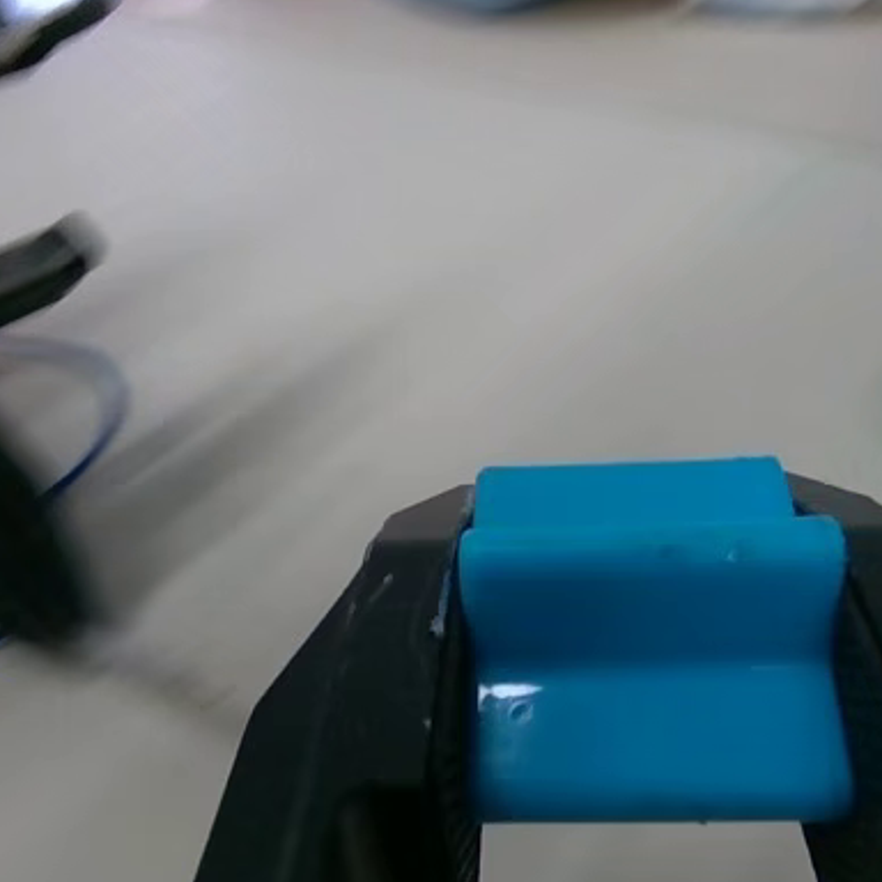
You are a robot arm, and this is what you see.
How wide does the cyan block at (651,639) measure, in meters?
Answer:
0.029 meters.
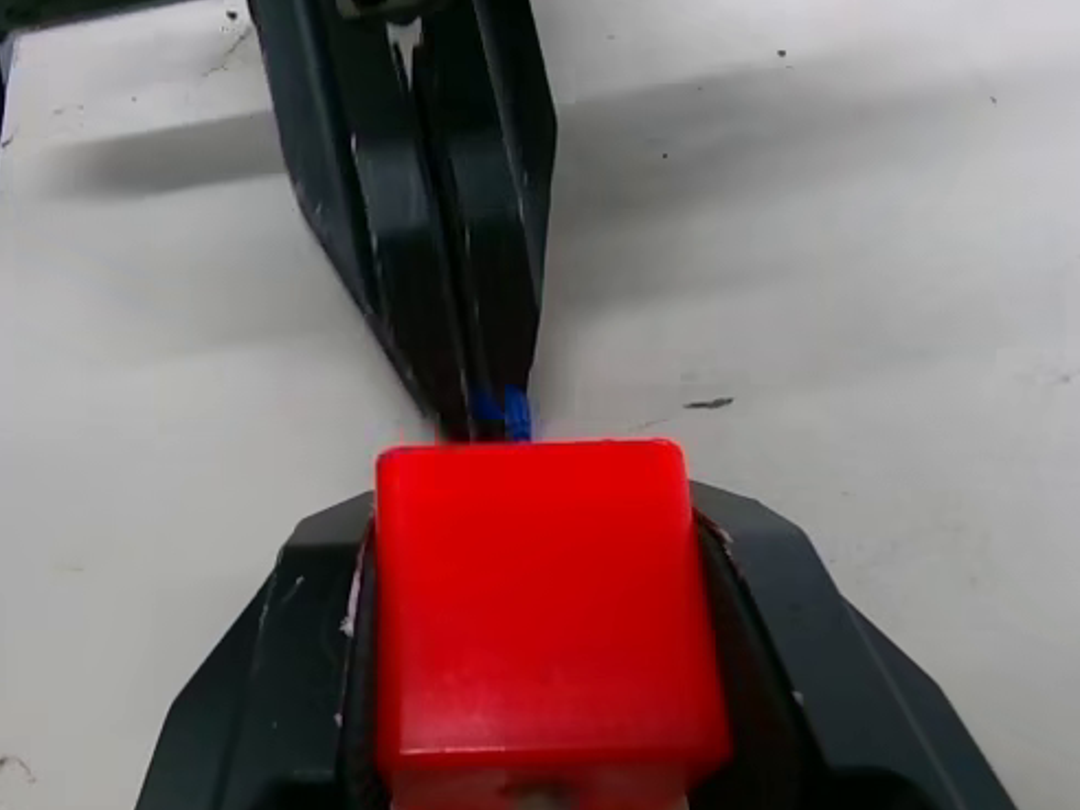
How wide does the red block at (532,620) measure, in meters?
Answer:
0.028 meters.
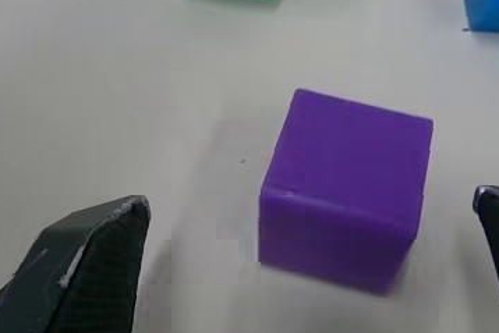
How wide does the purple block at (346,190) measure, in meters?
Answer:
0.028 meters.
